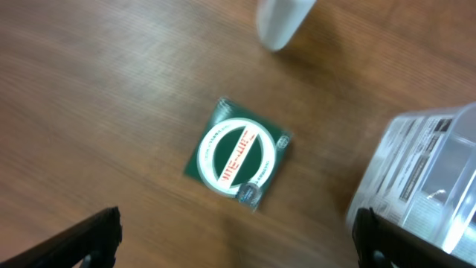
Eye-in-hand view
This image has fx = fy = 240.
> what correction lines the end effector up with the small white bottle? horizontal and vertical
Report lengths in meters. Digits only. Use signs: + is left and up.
[-0.025, 0.073]
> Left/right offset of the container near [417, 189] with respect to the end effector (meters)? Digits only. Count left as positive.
-0.104
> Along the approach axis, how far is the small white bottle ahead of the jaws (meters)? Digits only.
0.079
